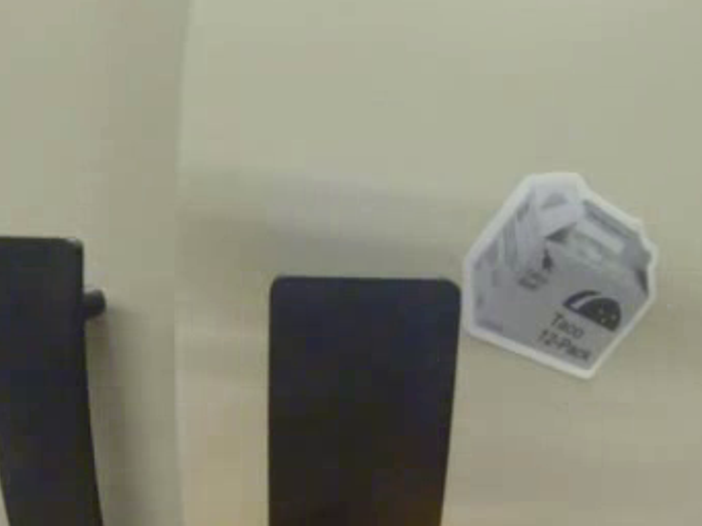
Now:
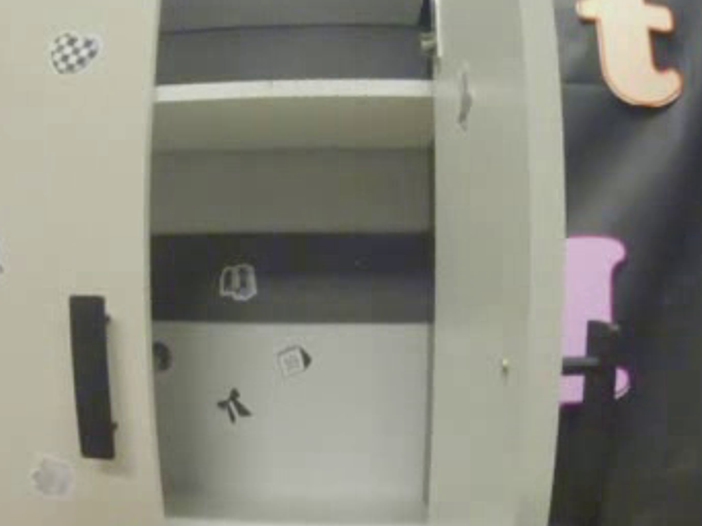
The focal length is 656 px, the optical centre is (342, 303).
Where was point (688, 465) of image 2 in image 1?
out of view
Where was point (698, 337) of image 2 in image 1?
out of view
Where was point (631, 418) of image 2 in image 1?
out of view
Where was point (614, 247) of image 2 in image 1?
out of view
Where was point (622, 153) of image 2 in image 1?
out of view
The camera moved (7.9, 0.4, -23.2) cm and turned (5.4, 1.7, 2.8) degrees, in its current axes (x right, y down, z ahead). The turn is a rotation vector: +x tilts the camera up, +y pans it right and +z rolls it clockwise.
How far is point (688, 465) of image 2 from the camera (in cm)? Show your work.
In image 1: out of view, so can't triangulate
Estimated depth ~ 104.6 cm
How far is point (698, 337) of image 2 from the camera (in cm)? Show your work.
In image 1: out of view, so can't triangulate
Estimated depth ~ 104.8 cm
